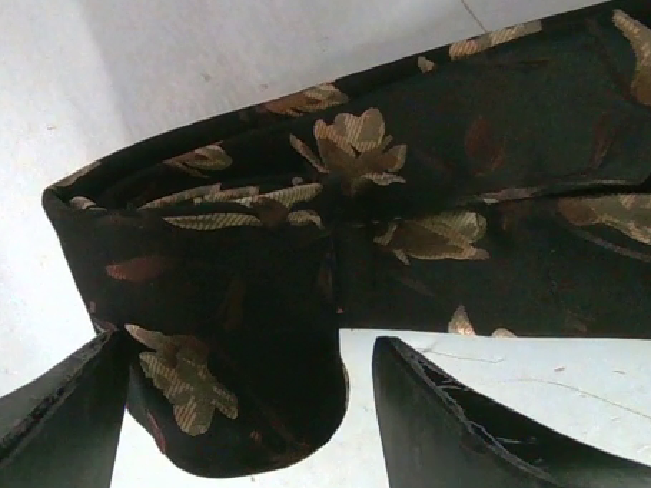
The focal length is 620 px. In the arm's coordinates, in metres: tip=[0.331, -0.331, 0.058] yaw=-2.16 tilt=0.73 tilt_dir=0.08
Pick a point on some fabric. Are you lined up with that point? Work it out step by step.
Fabric: pixel (431, 196)
Going straight down, the gripper lands at: (245, 346)
Error right in the image ≈ 0.033 m
Error up in the image ≈ 0.033 m
Image right, in the arm's axes = (cos(yaw), sin(yaw)) = (cos(-2.16), sin(-2.16)) = (-0.556, -0.831)
Image up, in the arm's axes = (-sin(yaw), cos(yaw)) = (0.831, -0.556)
Move = error right × image right + error up × image up = 0.033 × (-0.556, -0.831) + 0.033 × (0.831, -0.556) = (0.009, -0.046) m
New position = tip + move = (0.331, -0.331) + (0.009, -0.046) = (0.340, -0.377) m
Length of the move = √(0.009² + (-0.046)²) = 0.047 m
Lined up (within 0.02 m)? 0.047 ≥ 0.02, so no
